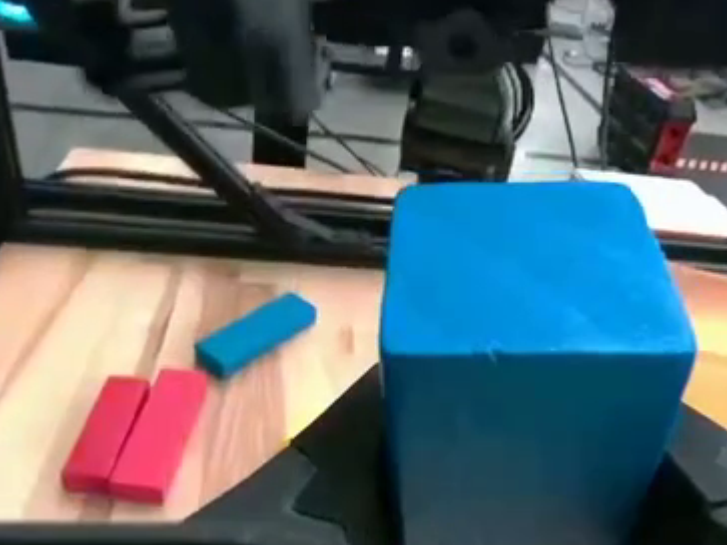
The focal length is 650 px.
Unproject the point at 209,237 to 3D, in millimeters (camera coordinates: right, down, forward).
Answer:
(-126, -29, 550)

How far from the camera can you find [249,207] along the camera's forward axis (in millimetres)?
530

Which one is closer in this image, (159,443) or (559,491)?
(559,491)

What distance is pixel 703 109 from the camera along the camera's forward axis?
3.85 meters

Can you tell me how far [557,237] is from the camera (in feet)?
0.23

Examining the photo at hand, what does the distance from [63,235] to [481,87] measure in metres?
0.35

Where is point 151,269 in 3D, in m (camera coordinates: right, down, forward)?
(-0.168, -0.002, 0.532)

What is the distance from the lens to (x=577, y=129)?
10.787 feet

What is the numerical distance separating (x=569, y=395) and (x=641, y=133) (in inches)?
124.08

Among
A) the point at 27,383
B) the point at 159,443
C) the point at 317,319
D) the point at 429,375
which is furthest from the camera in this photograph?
the point at 317,319

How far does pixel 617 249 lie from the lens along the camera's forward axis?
0.07 m

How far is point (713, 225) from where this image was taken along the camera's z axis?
0.68 metres

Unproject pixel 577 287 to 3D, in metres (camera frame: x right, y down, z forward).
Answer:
(0.022, 0.002, 0.064)

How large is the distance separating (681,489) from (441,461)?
2.5cm

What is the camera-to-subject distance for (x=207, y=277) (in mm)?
533

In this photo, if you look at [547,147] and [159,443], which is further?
[547,147]

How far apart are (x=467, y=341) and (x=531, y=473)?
0.82 inches

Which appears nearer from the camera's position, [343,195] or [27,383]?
[27,383]

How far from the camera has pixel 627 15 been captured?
12.6 cm

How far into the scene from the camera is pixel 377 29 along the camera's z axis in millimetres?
162

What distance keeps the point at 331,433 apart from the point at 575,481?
29mm

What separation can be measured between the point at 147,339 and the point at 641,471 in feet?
1.43

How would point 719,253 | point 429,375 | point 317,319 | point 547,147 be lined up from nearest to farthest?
point 429,375 → point 317,319 → point 719,253 → point 547,147
